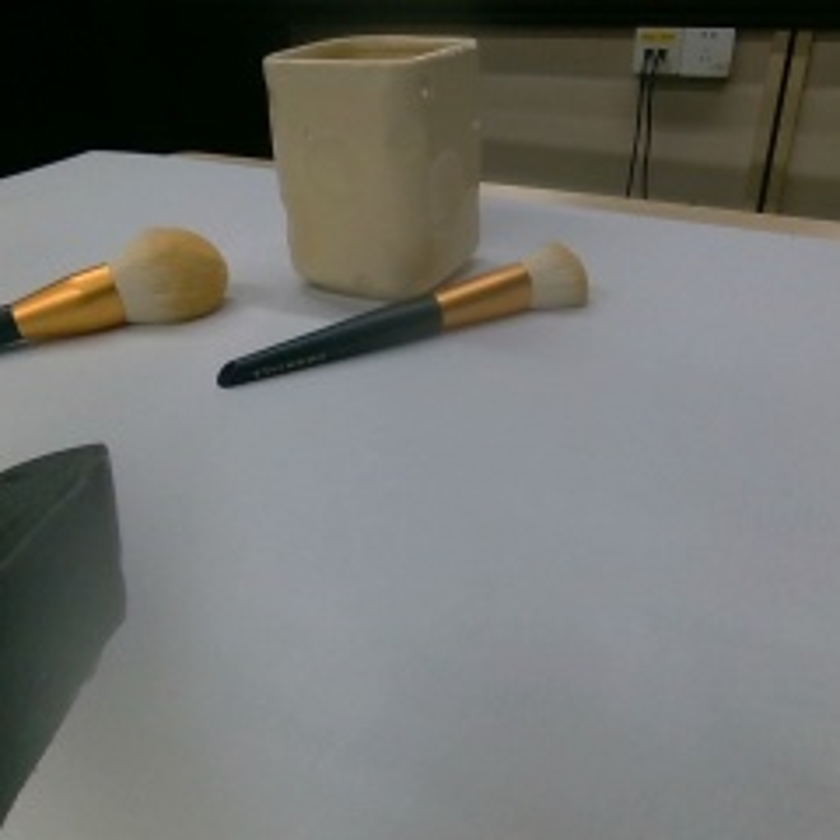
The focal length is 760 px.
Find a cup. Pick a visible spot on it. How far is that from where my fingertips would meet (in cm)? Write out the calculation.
Where the fingertips would meet: pixel (478, 463), depth ≈ 11.2 cm
Cup: pixel (376, 127), depth ≈ 31.9 cm
Forward = object depth - fingertip depth = 31.9 - 11.2 = 20.7 cm
Right of the fingertips ≈ -2.7 cm
Down from the fingertips ≈ -12.9 cm
Distance = √(forward² + right² + down²) = √(20.7² + (-2.7)² + (-12.9)²) = 24.5 cm
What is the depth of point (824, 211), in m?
1.40
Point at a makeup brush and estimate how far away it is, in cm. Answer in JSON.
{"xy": [159, 288], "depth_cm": 35.0}
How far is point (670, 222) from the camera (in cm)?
45.1
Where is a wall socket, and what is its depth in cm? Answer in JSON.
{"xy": [694, 50], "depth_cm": 133.8}
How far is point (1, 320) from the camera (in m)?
0.34
